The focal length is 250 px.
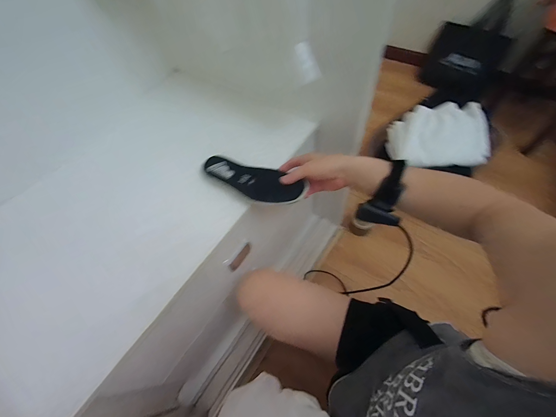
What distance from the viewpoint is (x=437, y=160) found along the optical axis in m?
0.937

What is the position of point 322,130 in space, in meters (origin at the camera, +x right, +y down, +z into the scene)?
(0.103, -0.180, 0.582)

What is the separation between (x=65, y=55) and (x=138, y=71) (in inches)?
4.85

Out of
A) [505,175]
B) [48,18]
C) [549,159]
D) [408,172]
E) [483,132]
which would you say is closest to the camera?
[408,172]

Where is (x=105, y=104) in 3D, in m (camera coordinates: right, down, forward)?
(-0.359, -0.217, 0.528)

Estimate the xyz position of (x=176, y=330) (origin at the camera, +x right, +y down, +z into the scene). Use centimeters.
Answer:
(-21.0, 25.3, 52.6)

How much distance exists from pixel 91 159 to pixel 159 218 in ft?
0.566

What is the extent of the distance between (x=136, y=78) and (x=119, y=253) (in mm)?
378

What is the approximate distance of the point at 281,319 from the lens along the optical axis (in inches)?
19.84

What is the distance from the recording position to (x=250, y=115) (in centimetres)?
60.6

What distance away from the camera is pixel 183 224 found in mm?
576

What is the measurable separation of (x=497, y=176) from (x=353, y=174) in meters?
1.113

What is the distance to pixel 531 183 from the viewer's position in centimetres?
108.8

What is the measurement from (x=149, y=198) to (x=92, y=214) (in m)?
0.108

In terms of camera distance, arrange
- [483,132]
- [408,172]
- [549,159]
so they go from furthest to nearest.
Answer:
[549,159] > [483,132] > [408,172]

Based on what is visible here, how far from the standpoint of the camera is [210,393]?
0.739m

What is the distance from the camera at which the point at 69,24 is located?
48.6cm

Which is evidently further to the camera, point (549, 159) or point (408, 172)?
point (549, 159)

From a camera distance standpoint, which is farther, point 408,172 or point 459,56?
point 459,56

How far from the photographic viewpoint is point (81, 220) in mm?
457

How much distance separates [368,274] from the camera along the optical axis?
95.3cm

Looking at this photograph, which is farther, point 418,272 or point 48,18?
point 418,272

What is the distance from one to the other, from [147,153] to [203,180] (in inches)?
5.31
